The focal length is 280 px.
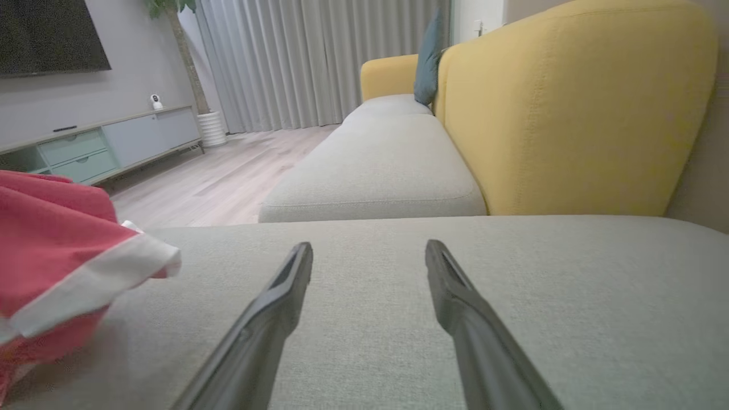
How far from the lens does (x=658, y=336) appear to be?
8.90 inches

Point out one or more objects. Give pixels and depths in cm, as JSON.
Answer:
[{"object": "yellow backrest", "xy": [569, 113], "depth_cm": 45.0}]

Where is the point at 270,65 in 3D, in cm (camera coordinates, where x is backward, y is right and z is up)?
(-349.6, -119.4, 205.3)

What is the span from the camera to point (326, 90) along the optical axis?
3.591 metres

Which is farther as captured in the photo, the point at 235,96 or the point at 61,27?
the point at 235,96

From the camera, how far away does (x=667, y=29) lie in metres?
0.379

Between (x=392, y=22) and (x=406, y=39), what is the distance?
0.810ft

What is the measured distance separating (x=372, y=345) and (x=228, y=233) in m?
0.366

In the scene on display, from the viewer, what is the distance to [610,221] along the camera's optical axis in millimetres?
410

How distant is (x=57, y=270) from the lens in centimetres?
17.7

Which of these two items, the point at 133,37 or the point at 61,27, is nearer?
the point at 61,27

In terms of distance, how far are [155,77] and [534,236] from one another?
3686mm

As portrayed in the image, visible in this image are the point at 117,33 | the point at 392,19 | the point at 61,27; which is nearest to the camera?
the point at 61,27

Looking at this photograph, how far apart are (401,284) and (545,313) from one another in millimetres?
141

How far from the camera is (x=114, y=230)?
216 millimetres

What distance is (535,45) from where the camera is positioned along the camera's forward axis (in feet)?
1.501

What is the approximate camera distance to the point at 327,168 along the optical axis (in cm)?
78.4

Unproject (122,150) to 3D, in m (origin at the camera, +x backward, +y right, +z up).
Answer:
(-2.112, -1.877, 0.599)
